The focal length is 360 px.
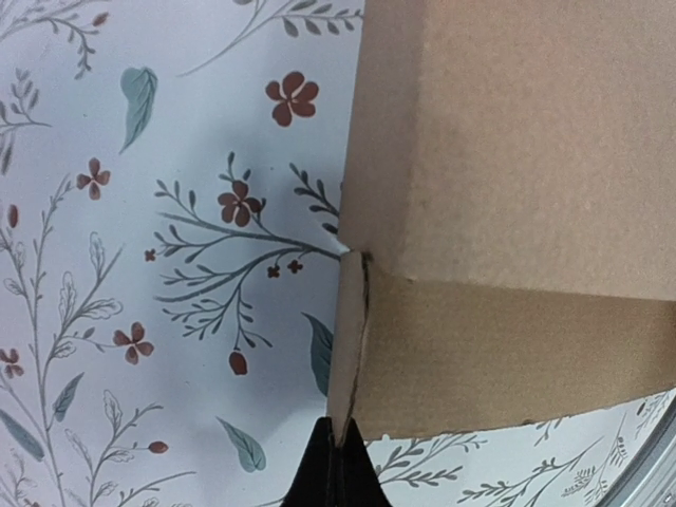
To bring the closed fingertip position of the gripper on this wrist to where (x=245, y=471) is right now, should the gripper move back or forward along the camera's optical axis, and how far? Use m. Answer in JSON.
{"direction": "forward", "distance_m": 0.020}

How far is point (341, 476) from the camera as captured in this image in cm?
6.6

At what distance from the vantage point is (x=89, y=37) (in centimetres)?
9.0

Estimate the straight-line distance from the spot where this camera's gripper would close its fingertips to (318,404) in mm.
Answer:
21

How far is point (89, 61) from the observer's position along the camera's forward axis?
0.299 ft

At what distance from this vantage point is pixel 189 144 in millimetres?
100

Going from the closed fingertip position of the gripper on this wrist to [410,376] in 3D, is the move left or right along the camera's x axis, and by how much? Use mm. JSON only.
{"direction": "right", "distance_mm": 23}

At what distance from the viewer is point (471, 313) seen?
106mm

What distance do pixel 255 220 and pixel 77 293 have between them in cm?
6.7

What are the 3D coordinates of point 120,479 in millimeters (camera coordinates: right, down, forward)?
(-87, 93, 107)

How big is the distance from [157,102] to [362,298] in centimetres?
8.6

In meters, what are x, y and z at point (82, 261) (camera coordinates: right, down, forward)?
(-0.082, 0.005, 0.098)

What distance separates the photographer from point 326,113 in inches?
4.10

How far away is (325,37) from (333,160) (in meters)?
0.041

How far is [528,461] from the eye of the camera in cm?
13.1

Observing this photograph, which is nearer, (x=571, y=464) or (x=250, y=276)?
(x=250, y=276)

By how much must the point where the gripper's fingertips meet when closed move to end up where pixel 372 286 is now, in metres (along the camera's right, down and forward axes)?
(0.010, -0.042, 0.008)

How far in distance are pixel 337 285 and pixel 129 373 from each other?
0.077 metres

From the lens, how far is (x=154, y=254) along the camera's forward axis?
0.333ft

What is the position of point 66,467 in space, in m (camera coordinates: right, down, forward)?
(-0.114, 0.093, 0.103)

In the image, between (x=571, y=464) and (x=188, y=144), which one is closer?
(x=188, y=144)

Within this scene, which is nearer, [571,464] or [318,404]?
[318,404]

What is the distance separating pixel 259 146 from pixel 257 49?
0.032 metres

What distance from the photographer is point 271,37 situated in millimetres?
99
